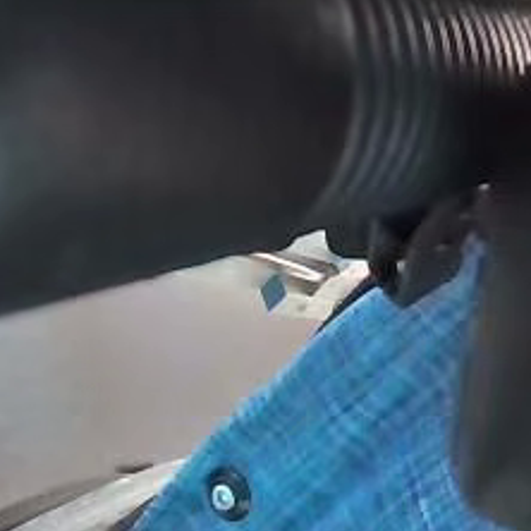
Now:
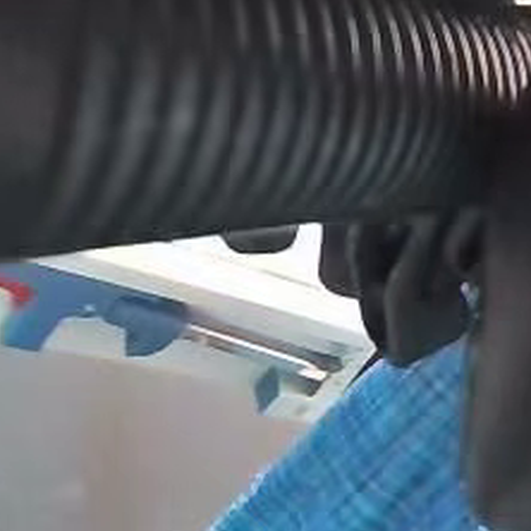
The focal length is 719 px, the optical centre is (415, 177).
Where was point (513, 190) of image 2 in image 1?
on the gripper
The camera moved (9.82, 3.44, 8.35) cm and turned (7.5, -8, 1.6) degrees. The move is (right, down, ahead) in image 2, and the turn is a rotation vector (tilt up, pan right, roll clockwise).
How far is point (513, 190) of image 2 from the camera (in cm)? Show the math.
In image 1: it moves with the camera, so can't triangulate
Estimated depth ~ 6.9 cm
